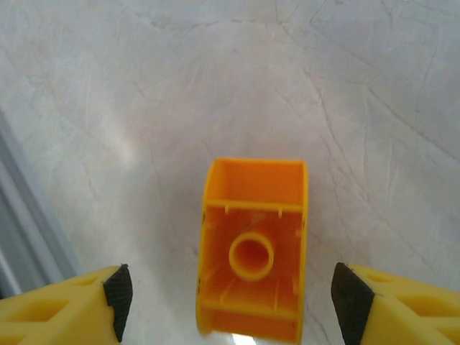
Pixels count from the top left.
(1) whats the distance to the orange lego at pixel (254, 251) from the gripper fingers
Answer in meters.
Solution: 0.013
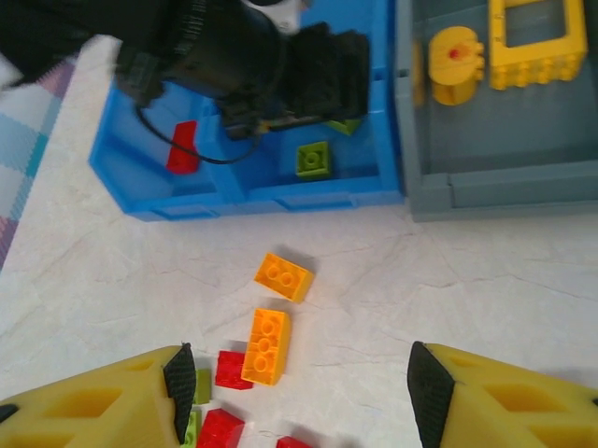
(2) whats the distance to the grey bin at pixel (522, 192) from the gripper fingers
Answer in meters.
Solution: 0.228
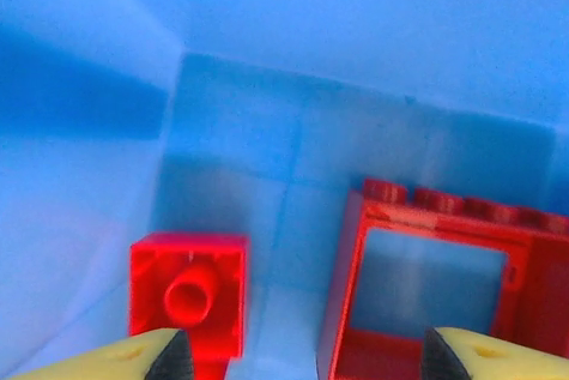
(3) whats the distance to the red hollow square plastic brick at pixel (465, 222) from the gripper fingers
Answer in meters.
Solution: 0.059
